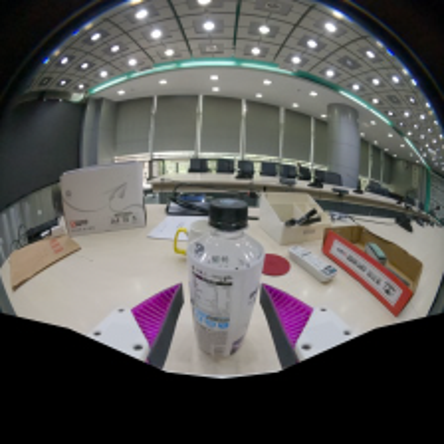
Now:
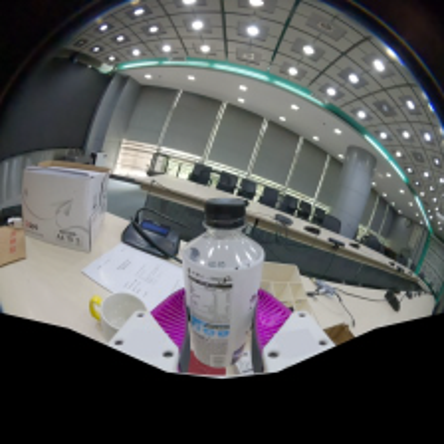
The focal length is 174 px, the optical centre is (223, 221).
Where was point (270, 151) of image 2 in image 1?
[256, 128]
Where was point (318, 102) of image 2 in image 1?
[287, 72]
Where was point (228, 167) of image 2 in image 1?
[222, 153]
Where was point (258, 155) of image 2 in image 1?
[246, 135]
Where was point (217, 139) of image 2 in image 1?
[203, 131]
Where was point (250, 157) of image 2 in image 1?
[239, 139]
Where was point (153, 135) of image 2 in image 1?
[142, 145]
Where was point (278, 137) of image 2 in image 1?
[260, 113]
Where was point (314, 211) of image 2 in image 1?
[313, 173]
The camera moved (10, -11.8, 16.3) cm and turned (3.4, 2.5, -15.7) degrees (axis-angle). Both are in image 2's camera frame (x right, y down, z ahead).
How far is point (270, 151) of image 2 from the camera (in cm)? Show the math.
Match in image 1: (256, 128)
Lens distortion: too large to triangulate
Depth ≈ 476.7 cm
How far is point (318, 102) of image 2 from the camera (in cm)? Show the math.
Match in image 1: (287, 72)
Lens distortion: too large to triangulate
Depth ≈ 246.6 cm
